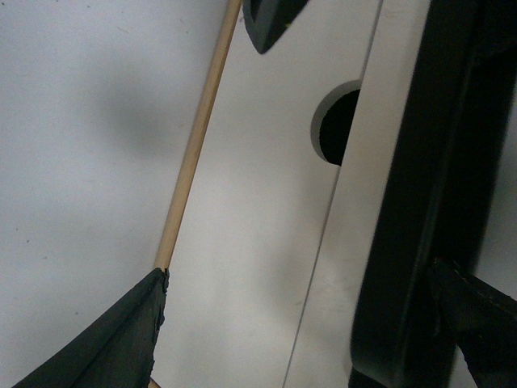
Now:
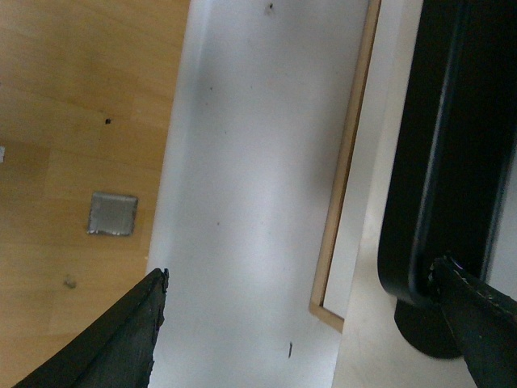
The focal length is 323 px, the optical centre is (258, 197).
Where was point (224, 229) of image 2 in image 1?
out of view
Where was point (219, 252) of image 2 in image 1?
out of view
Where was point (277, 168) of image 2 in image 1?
[80, 157]
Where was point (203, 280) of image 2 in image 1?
out of view
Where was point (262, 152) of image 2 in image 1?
[49, 127]
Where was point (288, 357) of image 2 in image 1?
out of view
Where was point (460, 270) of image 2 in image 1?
on the gripper
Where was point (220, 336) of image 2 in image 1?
out of view
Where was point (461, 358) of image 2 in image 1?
on the gripper
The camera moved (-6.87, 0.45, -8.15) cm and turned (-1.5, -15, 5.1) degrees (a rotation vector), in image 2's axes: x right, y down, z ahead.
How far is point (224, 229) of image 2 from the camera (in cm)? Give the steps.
Match in image 1: out of view, so can't triangulate
Estimated depth ≈ 25.9 cm
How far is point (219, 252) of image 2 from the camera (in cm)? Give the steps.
Match in image 1: out of view, so can't triangulate
Estimated depth ≈ 25.9 cm
